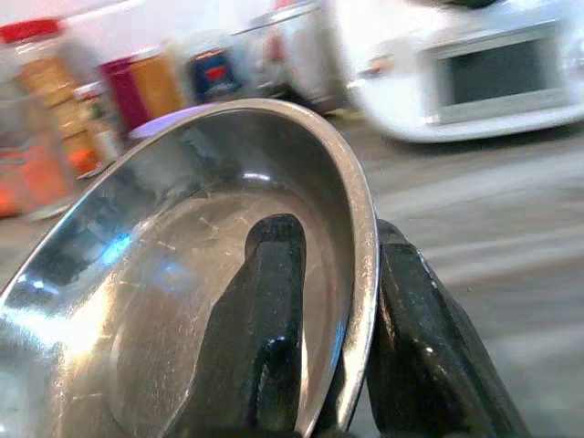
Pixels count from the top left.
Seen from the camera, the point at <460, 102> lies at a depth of 34.8 centimeters.
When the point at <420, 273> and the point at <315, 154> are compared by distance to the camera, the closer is the point at <420, 273>.
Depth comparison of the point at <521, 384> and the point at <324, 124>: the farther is the point at <521, 384>.
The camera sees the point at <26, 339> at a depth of 15.1 centimeters.
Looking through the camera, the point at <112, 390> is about 13.9 centimeters away.
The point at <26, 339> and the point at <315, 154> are 14.0 centimeters apart.
